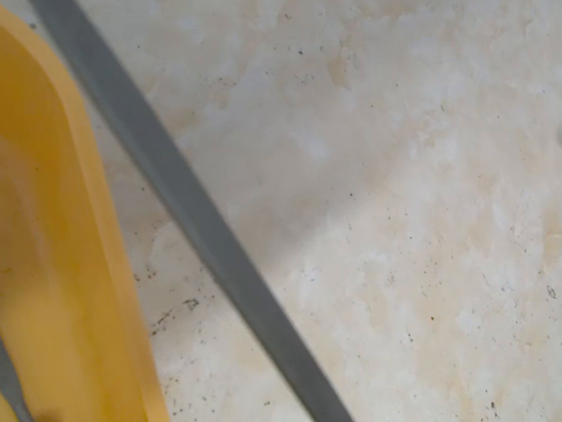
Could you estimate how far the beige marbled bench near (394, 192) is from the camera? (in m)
0.292 m
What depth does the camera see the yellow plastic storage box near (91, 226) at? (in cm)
16.4 cm
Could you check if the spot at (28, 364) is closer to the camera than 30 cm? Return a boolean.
true
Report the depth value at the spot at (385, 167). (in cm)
29.3 cm
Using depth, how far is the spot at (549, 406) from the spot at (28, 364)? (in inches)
12.2 in
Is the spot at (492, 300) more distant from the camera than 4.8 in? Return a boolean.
true
